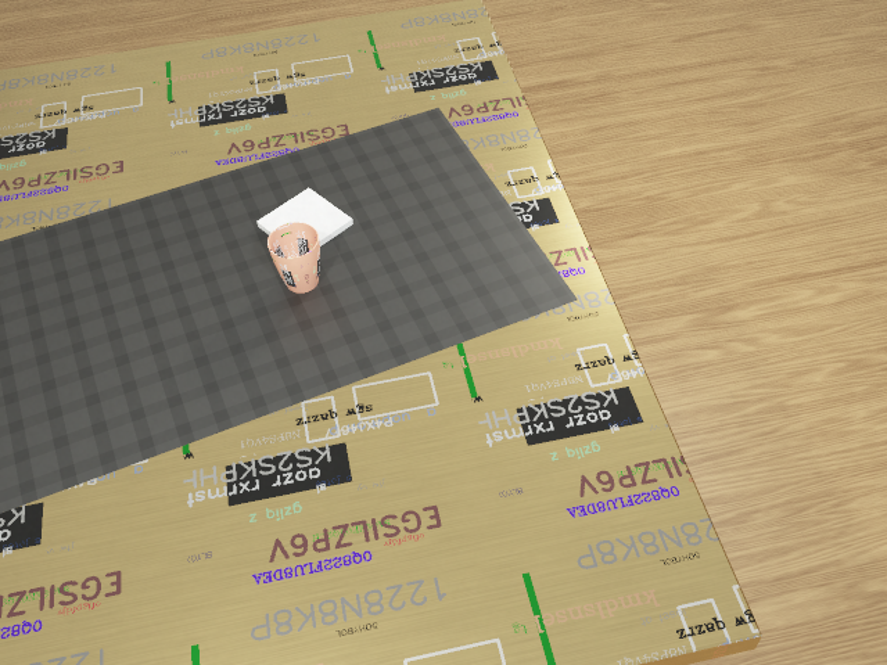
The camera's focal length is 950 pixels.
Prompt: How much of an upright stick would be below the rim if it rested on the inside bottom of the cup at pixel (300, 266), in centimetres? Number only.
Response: 5

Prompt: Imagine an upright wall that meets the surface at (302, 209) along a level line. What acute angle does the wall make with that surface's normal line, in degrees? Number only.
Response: 0

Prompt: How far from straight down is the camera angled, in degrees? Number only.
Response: 40

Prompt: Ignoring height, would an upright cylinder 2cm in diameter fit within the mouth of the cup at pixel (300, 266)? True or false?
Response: True.

